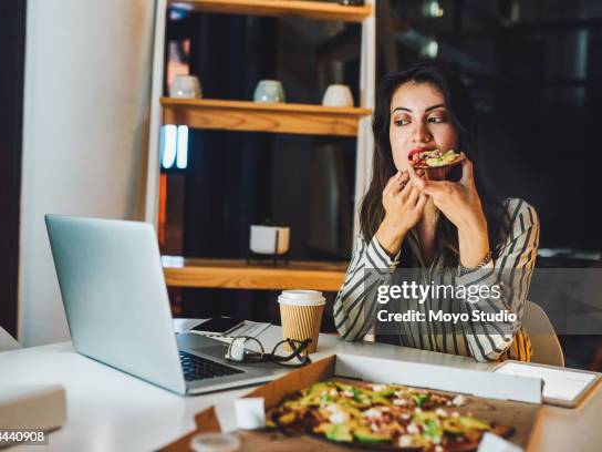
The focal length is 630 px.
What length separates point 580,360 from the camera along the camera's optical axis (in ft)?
10.1

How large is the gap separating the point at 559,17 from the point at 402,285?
212 centimetres

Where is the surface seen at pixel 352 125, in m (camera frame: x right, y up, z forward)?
(0.21, 0.41, 2.56)

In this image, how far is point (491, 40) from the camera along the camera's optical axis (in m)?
3.18

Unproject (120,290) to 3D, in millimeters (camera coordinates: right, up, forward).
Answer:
(-300, -107, 1044)

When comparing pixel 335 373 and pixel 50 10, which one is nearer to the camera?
pixel 335 373

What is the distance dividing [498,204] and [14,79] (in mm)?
1710

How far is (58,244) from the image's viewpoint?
1210 millimetres

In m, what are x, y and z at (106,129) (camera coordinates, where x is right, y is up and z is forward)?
(-0.74, 0.37, 2.39)

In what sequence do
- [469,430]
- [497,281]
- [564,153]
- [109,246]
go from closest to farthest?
1. [469,430]
2. [109,246]
3. [497,281]
4. [564,153]

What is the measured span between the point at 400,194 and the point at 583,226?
164 centimetres

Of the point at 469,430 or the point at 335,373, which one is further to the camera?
the point at 335,373

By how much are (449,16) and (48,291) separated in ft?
7.66

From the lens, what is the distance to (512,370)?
125 centimetres

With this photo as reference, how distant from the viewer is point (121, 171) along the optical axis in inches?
96.9

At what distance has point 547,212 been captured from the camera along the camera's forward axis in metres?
3.04

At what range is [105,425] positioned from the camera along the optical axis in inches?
34.3

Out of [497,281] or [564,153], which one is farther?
[564,153]

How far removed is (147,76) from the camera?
2594mm

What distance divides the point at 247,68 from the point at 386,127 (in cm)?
144

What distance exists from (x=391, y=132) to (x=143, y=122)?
1.16 meters

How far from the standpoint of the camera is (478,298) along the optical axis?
1.52 m

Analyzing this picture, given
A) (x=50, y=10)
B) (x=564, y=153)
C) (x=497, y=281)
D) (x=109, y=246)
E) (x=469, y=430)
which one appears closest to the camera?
(x=469, y=430)
